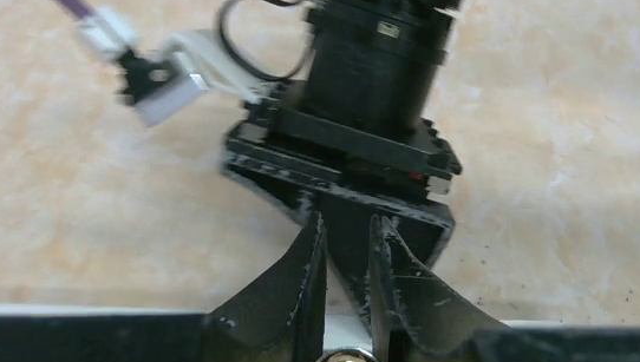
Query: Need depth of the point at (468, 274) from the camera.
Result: 295 millimetres.
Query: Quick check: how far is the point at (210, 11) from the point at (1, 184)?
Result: 207 millimetres.
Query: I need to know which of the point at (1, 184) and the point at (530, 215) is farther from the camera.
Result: The point at (1, 184).
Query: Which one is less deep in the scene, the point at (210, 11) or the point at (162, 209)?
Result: The point at (162, 209).
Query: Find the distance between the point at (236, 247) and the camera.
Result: 323 millimetres.
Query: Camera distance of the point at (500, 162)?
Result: 329 millimetres.
